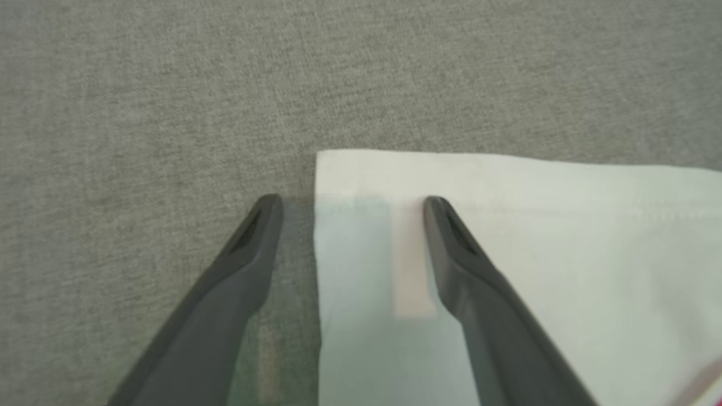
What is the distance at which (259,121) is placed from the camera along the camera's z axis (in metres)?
0.104

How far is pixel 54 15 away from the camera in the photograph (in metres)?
0.104

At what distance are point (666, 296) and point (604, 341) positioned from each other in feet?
0.087

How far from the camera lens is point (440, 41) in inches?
4.73

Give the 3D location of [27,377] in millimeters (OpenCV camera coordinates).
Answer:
(-82, 43, 81)

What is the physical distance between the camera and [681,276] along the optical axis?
0.367ft

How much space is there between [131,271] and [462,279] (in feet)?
0.270

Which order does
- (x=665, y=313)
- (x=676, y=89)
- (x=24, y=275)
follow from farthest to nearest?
1. (x=676, y=89)
2. (x=665, y=313)
3. (x=24, y=275)

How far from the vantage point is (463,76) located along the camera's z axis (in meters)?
0.118

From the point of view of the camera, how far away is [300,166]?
0.335 ft

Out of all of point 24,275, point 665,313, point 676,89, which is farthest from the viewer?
point 676,89

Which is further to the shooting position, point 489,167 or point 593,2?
point 593,2

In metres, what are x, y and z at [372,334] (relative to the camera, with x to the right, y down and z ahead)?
(0.003, 0.034, 0.095)

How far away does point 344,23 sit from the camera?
0.117 metres

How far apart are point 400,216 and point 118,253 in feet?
0.252

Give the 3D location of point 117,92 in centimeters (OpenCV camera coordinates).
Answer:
(-7.2, -3.3, 10.0)

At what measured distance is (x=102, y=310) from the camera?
0.087 m

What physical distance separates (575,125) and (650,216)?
37 mm

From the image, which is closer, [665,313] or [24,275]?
[24,275]

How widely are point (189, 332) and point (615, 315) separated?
11.2 cm

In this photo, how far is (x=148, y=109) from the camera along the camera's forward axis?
0.100 m

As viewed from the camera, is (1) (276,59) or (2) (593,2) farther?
(2) (593,2)

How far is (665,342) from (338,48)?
132mm
